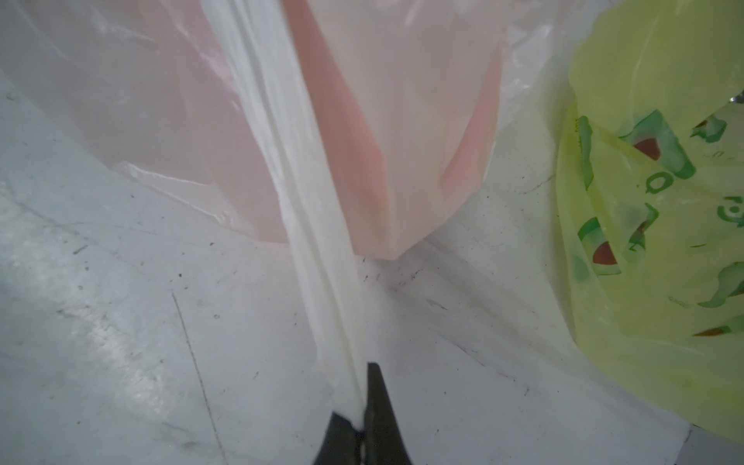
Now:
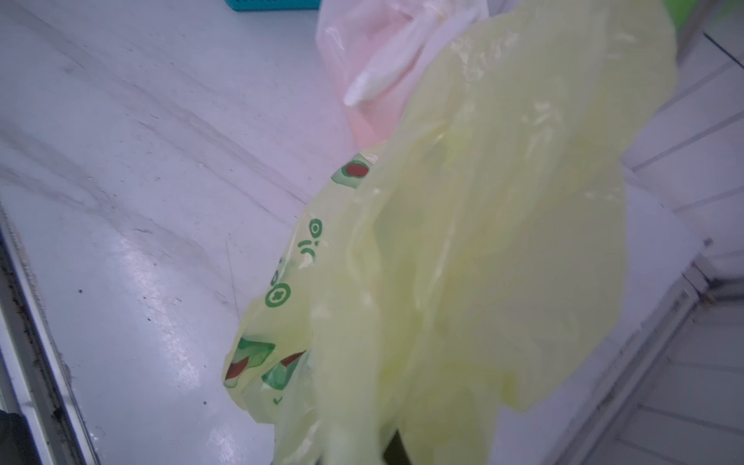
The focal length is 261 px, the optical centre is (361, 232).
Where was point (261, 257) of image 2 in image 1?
[279, 321]
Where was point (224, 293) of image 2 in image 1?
[197, 416]
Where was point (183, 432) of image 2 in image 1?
out of view
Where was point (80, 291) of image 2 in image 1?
out of view
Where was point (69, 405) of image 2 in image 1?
out of view
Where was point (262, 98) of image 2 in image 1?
out of view
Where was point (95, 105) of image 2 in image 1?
out of view
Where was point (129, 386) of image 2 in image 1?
out of view
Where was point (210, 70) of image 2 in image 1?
out of view
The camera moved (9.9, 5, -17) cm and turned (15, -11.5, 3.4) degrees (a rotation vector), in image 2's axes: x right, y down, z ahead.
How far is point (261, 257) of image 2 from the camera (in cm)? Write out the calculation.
Same point in image 1: (279, 321)
Lens distortion: small
Without the rotation = (279, 321) rotated by (-15, 11.5, -3.4) degrees = (335, 405)
Parallax in y = 405 - 257 = 148 px
Pixels from centre = 405 - 232 = 173 px
Depth = (focal length · move down - pixels from centre · move ahead) / parallax = (261 · 5 - 173 · (-17)) / 148 = (1305 - (-2941)) / 148 = 4246 / 148 = 28.7 cm
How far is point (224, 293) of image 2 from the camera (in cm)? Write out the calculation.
Same point in image 1: (197, 416)
Lens distortion: small, but non-square pixels can throw off triangulation
Depth ≈ 27.4 cm
